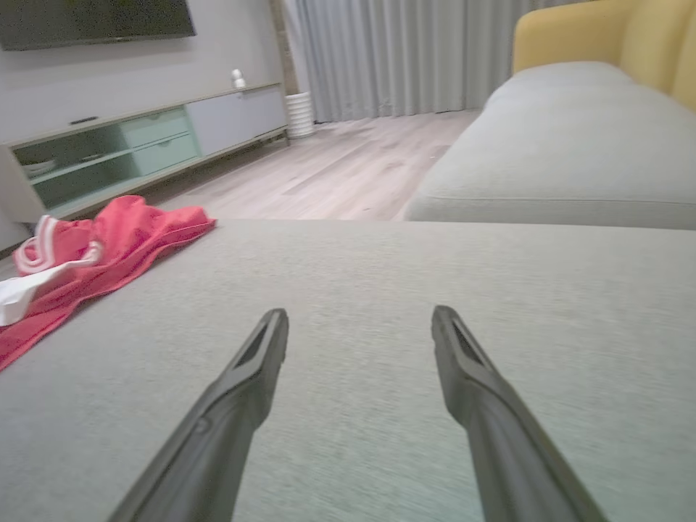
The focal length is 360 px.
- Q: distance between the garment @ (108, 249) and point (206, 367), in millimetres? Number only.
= 268
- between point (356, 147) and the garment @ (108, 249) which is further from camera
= point (356, 147)
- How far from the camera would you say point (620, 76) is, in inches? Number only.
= 58.2
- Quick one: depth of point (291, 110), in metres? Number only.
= 3.346
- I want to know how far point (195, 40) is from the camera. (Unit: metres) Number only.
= 2.675
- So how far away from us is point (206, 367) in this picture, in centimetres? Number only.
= 24.4
